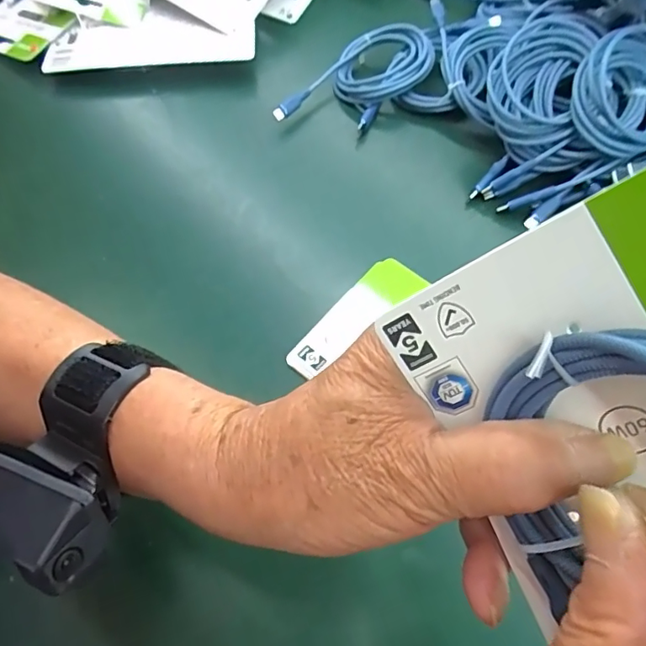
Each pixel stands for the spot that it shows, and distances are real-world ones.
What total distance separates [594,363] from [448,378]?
1.65 inches

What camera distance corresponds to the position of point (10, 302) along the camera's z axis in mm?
236

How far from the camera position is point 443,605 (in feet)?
0.82

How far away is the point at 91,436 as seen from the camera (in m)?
0.20

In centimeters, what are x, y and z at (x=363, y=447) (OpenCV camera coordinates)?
(1.2, 3.7, 15.6)

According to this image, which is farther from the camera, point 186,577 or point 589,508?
point 186,577

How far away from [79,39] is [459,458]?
50.0 cm

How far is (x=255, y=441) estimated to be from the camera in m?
0.17

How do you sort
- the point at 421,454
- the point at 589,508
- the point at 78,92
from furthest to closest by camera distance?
the point at 78,92 → the point at 421,454 → the point at 589,508

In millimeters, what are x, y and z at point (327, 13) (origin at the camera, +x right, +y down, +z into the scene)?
(5, -300, 504)

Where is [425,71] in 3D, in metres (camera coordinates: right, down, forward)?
(0.084, -0.206, 0.426)

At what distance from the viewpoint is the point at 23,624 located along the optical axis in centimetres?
25.1

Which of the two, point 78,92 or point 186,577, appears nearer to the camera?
point 186,577

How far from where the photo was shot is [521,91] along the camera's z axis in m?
0.38

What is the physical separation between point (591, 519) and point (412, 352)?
65 mm

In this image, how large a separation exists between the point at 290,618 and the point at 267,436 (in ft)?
0.47

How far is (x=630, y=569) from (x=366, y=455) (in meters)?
0.07

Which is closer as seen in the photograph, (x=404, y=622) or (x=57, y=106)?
(x=404, y=622)

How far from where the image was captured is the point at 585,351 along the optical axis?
0.13m

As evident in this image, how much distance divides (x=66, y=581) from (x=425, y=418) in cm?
13.5

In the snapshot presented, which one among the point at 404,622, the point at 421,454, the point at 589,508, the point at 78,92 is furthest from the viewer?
the point at 78,92

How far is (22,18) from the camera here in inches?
18.85

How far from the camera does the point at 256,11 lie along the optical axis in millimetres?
468
